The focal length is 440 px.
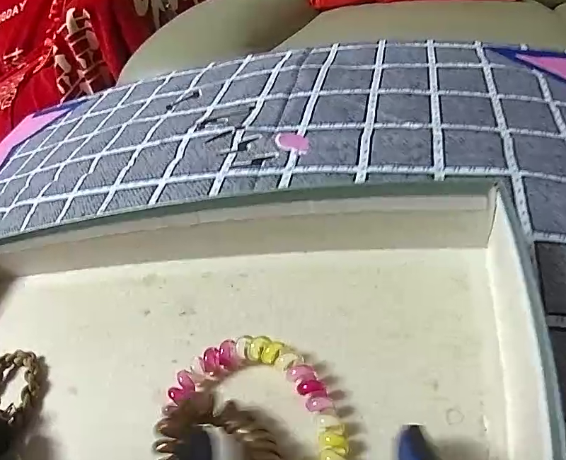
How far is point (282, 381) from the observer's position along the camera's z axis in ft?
0.480

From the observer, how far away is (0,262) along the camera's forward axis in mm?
226

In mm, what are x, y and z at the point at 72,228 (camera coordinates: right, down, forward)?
(-104, -5, 200)

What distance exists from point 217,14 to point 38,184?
0.518 m

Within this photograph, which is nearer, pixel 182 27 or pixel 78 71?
pixel 182 27

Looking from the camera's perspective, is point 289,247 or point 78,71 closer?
point 289,247

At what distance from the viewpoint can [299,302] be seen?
16.9 cm

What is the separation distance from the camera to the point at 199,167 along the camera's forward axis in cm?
25.9

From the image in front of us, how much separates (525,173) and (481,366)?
114 millimetres

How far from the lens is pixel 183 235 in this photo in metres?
0.190

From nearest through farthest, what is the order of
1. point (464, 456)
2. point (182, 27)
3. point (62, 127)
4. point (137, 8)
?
point (464, 456)
point (62, 127)
point (182, 27)
point (137, 8)

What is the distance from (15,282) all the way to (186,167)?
128 mm

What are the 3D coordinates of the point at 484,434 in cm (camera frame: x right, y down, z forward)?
(6.5, 6.2, 11.7)

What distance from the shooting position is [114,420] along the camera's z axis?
150mm

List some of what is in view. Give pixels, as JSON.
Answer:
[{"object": "brown coil bracelet", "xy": [259, 453]}, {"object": "pink-and-yellow coil bracelet", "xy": [315, 398]}, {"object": "braided bracelet", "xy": [21, 373]}]

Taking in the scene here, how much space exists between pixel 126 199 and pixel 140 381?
0.131 meters

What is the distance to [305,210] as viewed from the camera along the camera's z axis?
171 millimetres

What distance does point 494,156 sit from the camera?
0.210 m
